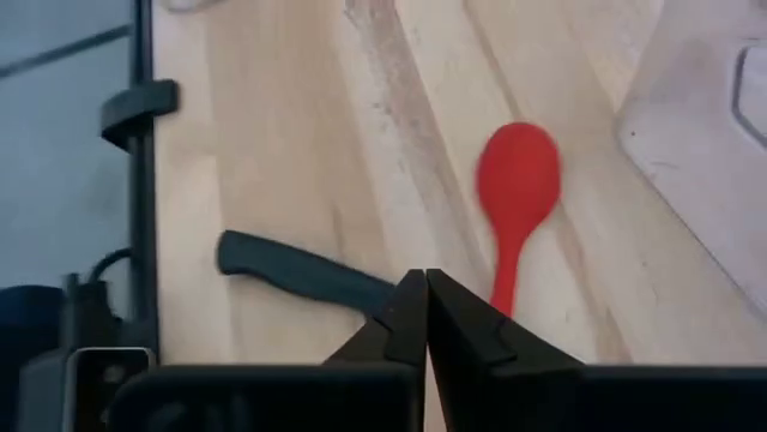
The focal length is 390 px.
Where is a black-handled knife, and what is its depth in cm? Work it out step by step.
Pixel: (296, 270)
Endpoints: (297, 295), (309, 252)
Apparent size = √((309 − 297)² + (295 − 252)²) = 45 px
Actual size ≈ 2.3 cm
Depth = focal length × actual size / apparent size = 390 × 2.3 / 45 = 19.9 cm
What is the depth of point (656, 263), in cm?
18.0
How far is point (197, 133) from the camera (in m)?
0.259
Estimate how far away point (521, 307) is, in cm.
18.5
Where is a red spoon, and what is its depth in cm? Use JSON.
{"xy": [518, 167], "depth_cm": 19.8}
